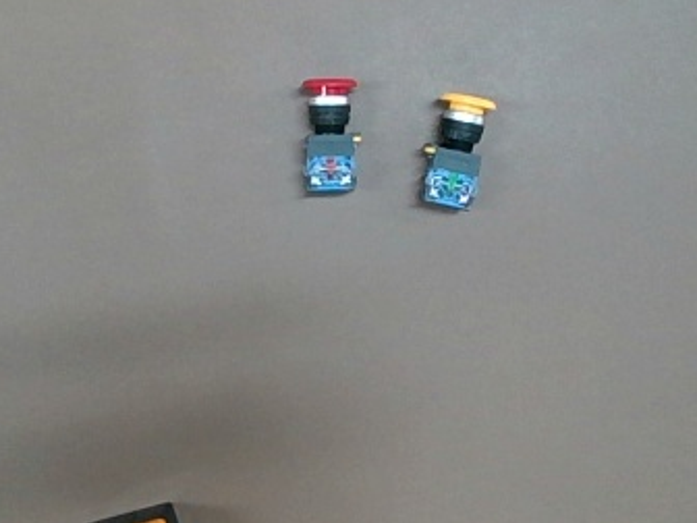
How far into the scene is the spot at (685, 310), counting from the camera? 594 millimetres
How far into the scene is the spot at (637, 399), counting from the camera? 600 millimetres
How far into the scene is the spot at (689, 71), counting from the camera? 577 millimetres
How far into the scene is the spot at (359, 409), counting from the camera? 596 millimetres
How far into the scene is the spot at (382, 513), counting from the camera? 605 millimetres
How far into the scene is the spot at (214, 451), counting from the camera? 596 millimetres
